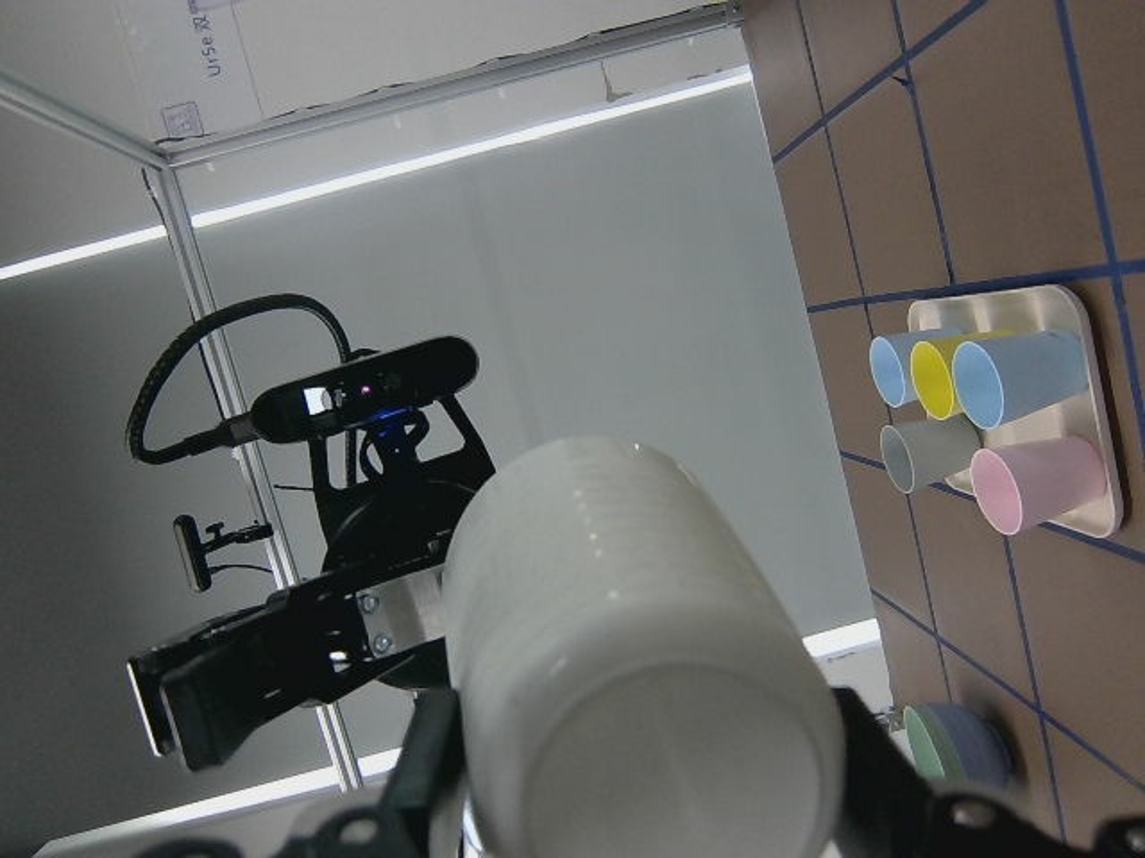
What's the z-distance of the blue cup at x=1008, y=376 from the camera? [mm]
approx. 661 mm

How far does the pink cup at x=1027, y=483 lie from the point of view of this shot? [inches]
approx. 26.7 in

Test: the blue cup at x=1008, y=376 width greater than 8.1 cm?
no

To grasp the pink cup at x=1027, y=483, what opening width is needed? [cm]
approx. 6.4 cm

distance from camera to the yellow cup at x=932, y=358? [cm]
approx. 77.6 cm

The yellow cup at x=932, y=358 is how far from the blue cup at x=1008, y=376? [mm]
approx. 118 mm

